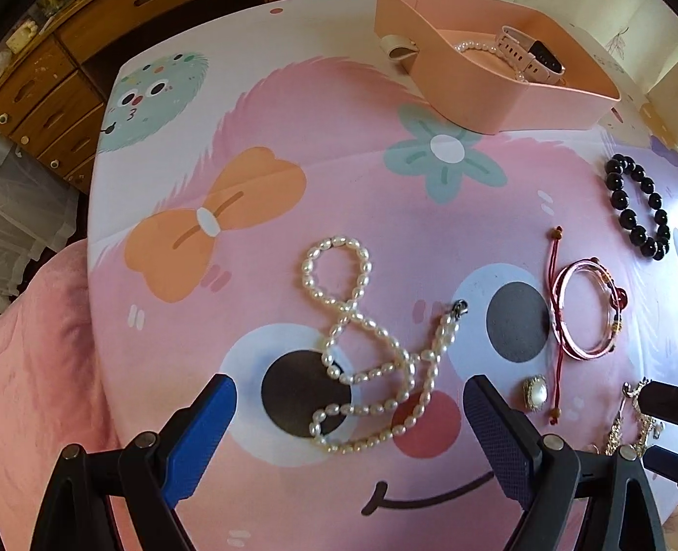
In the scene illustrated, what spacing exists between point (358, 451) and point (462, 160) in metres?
0.163

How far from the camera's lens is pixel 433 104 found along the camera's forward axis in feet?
0.527

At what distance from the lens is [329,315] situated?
0.443 feet

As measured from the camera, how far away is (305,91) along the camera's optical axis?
16.7 centimetres

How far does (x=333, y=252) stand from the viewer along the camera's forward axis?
0.142 meters

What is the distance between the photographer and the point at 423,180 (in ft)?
0.493

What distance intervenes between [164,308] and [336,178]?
0.367 ft

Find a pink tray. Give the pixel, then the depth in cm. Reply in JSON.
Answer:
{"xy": [470, 98], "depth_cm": 13.6}

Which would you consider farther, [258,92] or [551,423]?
[258,92]

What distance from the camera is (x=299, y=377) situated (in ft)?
0.424

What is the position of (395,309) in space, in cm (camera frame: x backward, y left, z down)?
(-13.5, -2.6, 1.5)

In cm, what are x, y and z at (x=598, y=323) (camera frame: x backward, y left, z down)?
(-13.0, -15.7, 2.6)

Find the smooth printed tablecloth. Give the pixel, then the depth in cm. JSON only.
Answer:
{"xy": [299, 210], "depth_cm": 14.7}

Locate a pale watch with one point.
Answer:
(529, 54)

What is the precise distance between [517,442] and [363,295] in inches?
3.58

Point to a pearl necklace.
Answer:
(373, 357)

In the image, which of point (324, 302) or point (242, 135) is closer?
point (324, 302)

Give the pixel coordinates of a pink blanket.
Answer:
(21,357)

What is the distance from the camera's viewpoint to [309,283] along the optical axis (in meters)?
0.137

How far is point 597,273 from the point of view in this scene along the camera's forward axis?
13.5 centimetres

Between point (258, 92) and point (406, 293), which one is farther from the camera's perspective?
point (258, 92)

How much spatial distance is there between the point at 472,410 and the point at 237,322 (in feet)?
0.360
